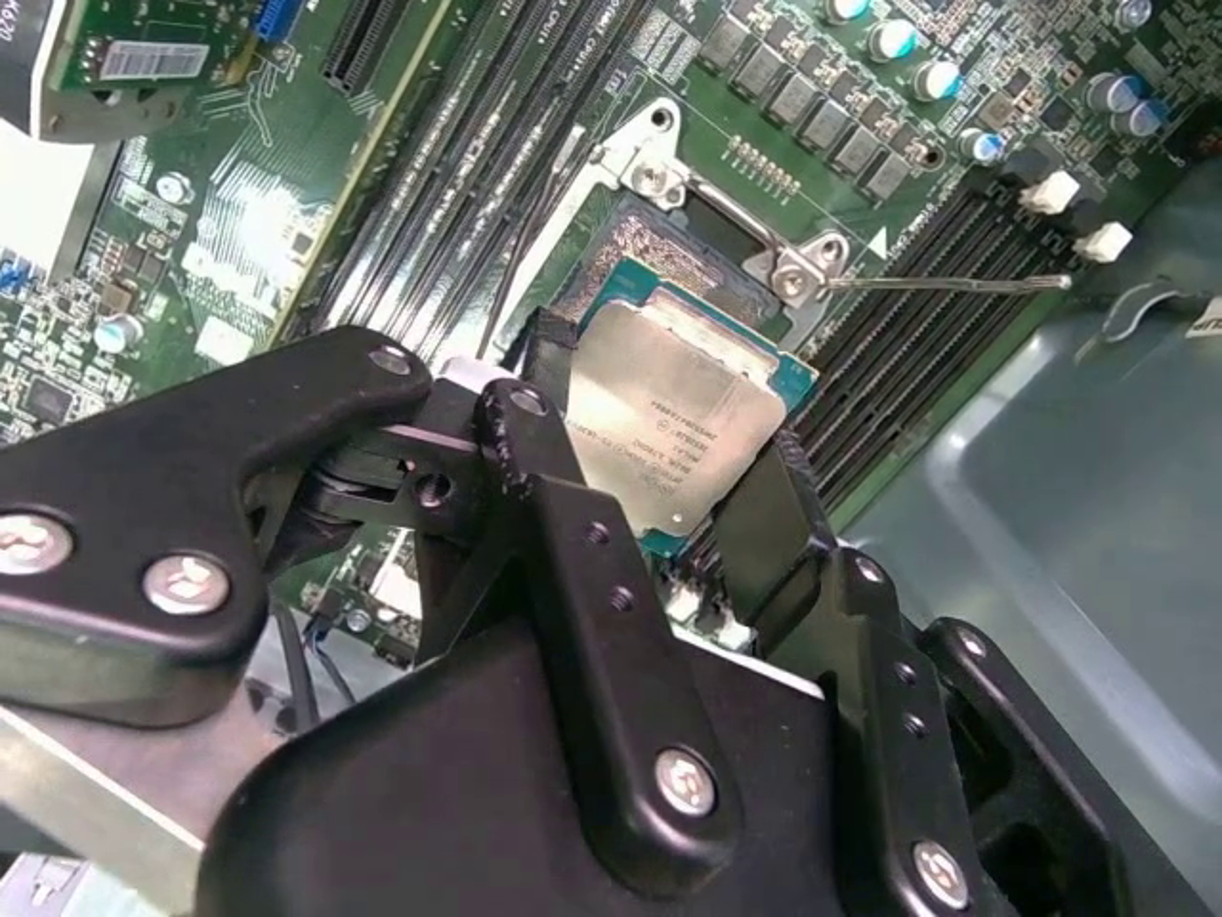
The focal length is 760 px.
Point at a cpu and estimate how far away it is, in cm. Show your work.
Location: (678, 404)
Edges: (577, 326), (745, 470)
Size in pixels = √((745 − 577)² + (470 − 326)²) = 221 px
Actual size ≈ 4.5 cm
Distance from the camera = focal length × actual size ÷ size in pixels = 760 × 4.5 ÷ 221 = 15.5 cm
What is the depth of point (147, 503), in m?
0.07
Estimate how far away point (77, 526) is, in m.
0.06
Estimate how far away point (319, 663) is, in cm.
25.1
